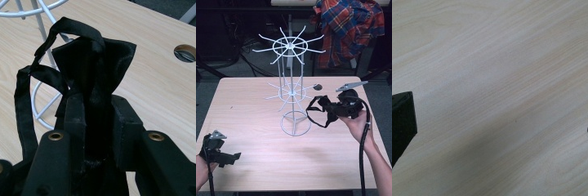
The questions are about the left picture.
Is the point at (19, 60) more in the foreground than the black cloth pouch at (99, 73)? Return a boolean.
false

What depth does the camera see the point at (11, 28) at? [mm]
It's roughly 419mm from the lens.

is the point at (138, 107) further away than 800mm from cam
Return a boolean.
false

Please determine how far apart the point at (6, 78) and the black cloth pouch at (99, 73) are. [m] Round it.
Roughly 0.32m in a straight line.

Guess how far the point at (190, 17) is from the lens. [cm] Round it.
Roughly 131cm.

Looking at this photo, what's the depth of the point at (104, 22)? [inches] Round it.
Somewhere near 17in.

